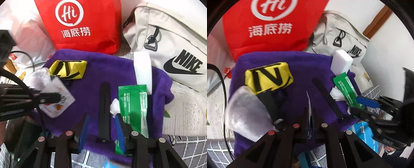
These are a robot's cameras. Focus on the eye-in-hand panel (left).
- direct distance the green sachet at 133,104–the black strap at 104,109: 61 millimeters
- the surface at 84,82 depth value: 229 millimeters
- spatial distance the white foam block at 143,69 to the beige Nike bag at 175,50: 117 millimeters
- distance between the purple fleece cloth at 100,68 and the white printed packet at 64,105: 135 millimeters
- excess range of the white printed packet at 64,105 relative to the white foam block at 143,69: 23 millimeters
